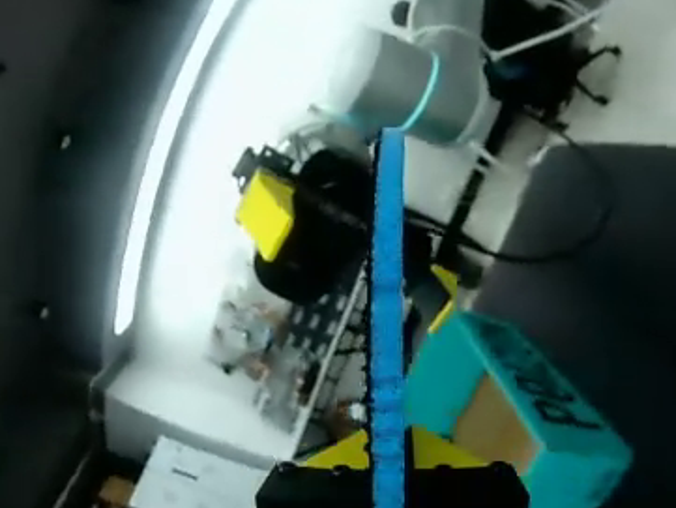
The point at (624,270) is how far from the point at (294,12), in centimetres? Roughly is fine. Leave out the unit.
315

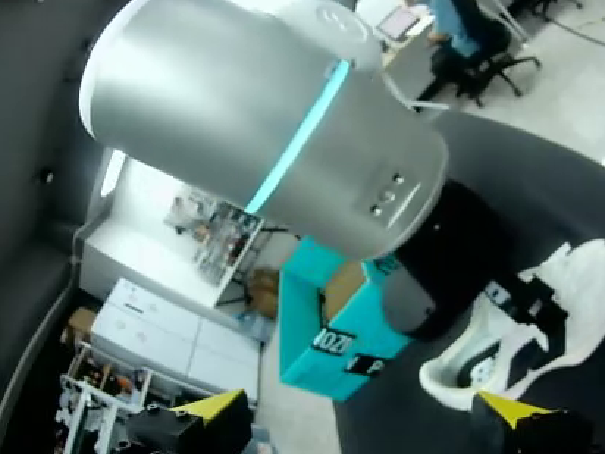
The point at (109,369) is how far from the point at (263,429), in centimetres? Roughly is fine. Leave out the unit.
163

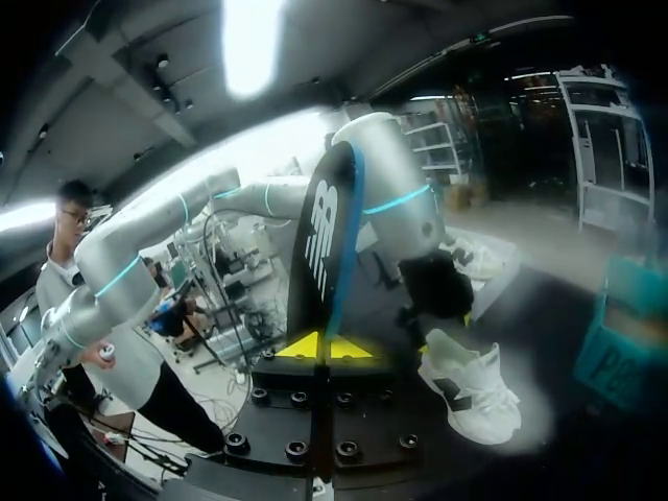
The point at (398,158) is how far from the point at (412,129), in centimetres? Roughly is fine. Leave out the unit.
413

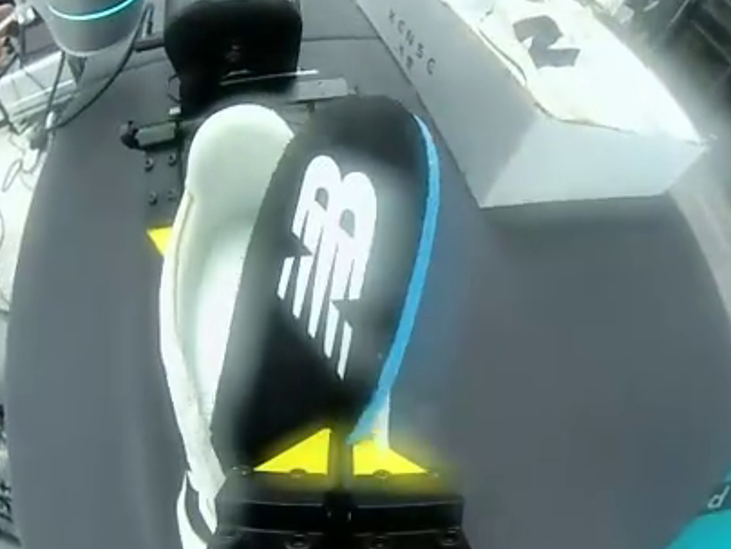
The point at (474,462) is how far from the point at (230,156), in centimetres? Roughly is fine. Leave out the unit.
21

